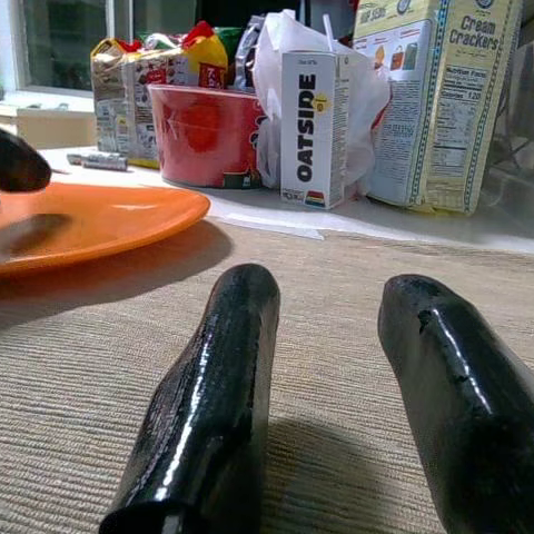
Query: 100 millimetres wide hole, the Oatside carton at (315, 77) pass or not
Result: Yes.
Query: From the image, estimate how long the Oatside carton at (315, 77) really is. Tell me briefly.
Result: About 114 millimetres, I think.
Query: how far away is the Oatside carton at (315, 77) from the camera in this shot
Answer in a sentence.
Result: It's roughly 335 millimetres from the lens.
